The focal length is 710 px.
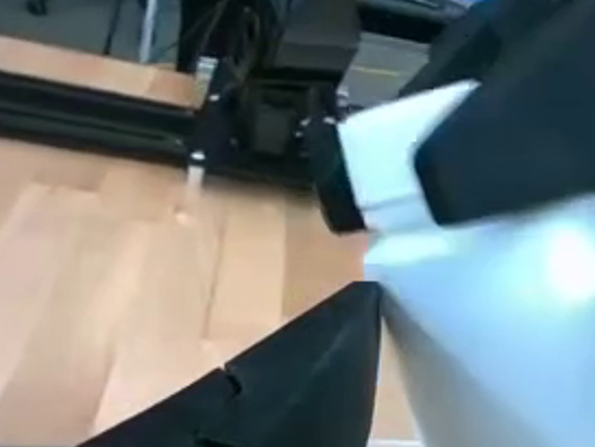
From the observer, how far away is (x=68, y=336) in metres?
0.450

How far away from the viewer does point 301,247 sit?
562mm

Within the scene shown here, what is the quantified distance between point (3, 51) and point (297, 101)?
29.7 cm

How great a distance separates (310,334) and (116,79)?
2.147ft

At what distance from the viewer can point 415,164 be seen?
0.319 ft

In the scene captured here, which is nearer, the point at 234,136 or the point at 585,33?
the point at 585,33

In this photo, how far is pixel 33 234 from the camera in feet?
1.703

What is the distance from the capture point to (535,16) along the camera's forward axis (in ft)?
0.509

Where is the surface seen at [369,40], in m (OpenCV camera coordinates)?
(0.097, -0.243, 0.928)

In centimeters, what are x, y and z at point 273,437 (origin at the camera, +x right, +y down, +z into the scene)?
(-0.2, 2.0, 6.8)

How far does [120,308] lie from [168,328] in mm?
33

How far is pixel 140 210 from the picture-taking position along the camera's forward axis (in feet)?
1.839

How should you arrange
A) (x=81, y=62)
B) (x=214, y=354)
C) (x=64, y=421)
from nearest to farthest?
(x=64, y=421), (x=214, y=354), (x=81, y=62)

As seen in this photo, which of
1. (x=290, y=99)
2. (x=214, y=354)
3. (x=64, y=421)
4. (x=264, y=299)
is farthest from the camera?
(x=290, y=99)

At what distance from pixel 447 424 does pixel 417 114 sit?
0.155 ft

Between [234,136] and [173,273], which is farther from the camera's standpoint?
[234,136]

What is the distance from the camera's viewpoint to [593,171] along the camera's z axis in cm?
9.6

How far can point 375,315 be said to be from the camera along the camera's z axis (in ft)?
0.334

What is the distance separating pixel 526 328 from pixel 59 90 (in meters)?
0.609

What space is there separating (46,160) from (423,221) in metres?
0.532

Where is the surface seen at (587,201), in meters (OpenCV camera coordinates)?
(0.044, -0.003, 0.101)

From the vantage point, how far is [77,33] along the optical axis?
104.93 inches

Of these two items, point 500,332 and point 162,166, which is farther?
point 162,166
